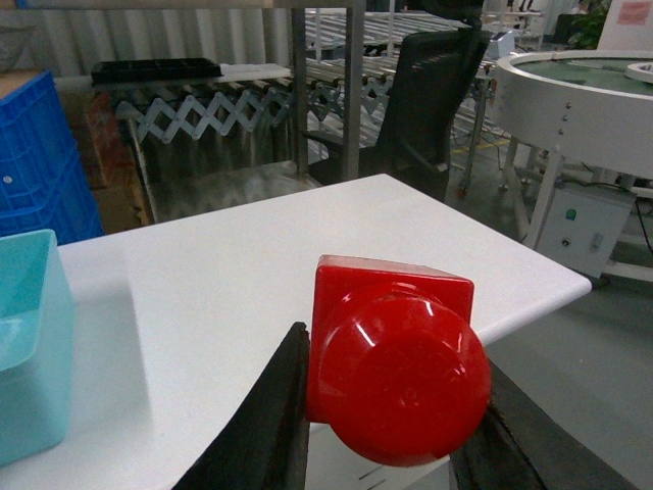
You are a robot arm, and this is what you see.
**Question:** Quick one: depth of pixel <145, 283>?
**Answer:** The depth is 568 millimeters.

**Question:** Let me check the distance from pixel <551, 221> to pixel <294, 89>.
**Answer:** Estimated: 1128 millimeters.

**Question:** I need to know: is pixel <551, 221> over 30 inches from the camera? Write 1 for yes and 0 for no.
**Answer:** 1

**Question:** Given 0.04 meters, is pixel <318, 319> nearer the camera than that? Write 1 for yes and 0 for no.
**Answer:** 0

